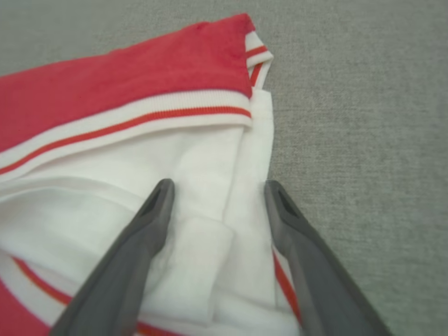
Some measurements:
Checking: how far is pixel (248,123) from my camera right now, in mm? 113 mm
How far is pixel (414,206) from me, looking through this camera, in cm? 9.0 cm
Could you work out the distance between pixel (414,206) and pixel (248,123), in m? 0.074 m
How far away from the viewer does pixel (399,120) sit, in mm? 108 mm
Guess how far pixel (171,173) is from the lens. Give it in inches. 4.3 in
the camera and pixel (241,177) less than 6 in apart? yep
